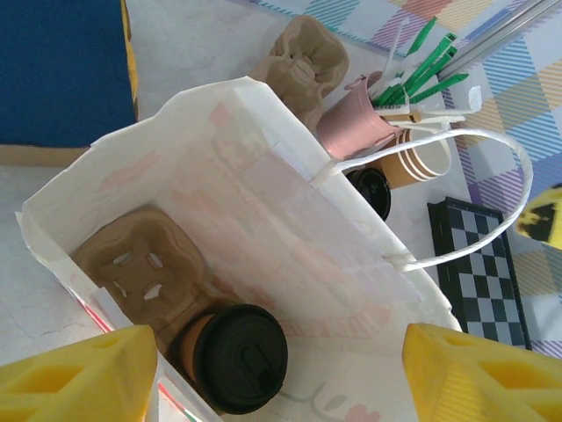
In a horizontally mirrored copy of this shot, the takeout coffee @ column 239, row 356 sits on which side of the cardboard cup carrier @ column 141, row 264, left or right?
Left
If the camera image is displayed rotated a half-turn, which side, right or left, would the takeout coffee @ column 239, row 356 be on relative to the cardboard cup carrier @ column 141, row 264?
Left
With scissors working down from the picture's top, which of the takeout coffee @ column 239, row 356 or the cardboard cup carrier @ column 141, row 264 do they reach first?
The cardboard cup carrier
